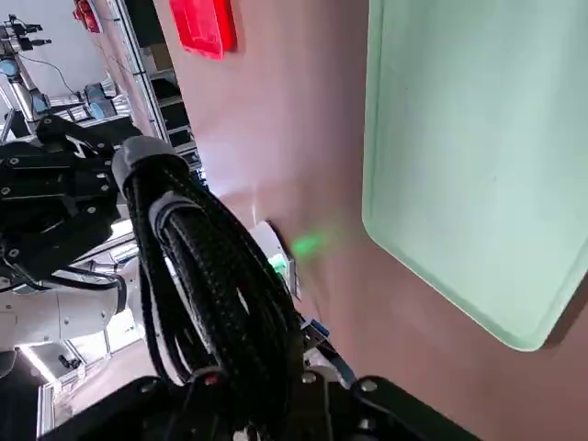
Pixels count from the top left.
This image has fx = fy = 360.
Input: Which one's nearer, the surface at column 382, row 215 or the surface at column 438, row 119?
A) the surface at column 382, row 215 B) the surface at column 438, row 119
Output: B
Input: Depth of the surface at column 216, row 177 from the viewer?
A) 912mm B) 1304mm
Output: B
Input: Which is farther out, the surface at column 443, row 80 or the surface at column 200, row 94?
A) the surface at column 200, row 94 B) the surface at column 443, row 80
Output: A
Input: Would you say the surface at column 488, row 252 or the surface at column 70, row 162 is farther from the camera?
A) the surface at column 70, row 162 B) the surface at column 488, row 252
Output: B
